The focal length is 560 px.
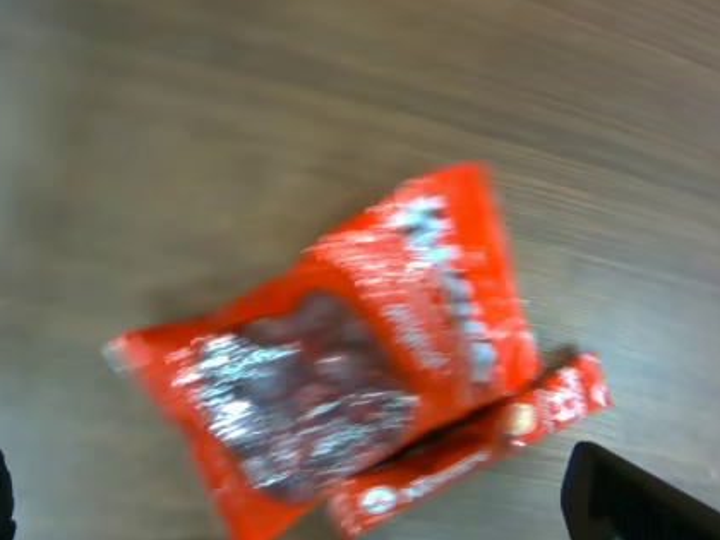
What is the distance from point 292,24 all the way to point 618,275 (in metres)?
0.207

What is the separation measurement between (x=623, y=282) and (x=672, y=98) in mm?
97

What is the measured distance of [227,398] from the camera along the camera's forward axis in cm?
20.2

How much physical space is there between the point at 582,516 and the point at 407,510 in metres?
0.202

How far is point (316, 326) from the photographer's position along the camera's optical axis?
22.0 centimetres

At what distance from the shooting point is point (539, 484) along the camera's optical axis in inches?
11.98

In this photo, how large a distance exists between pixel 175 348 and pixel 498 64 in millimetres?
196

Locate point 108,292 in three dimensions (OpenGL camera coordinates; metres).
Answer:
(-0.105, -0.009, -0.221)

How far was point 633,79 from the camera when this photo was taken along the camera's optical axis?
0.298m

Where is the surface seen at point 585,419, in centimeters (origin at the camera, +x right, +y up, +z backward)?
(11.8, -7.9, -31.0)

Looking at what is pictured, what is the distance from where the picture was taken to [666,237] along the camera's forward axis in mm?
315

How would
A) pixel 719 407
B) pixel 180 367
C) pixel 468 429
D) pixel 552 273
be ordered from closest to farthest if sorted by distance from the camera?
1. pixel 180 367
2. pixel 468 429
3. pixel 552 273
4. pixel 719 407

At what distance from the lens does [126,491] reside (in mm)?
231

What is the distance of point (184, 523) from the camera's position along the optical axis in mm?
241

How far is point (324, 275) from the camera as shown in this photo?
22.5 cm

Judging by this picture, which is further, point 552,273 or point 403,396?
point 552,273

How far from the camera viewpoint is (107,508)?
229 millimetres

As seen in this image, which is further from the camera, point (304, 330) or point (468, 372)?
point (468, 372)

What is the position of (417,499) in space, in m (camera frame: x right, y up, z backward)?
(0.026, -0.107, -0.262)

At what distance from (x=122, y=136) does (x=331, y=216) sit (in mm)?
95

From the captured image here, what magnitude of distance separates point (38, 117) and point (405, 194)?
0.150m

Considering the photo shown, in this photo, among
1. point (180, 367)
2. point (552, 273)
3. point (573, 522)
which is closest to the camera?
point (573, 522)

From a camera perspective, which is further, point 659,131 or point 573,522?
point 659,131
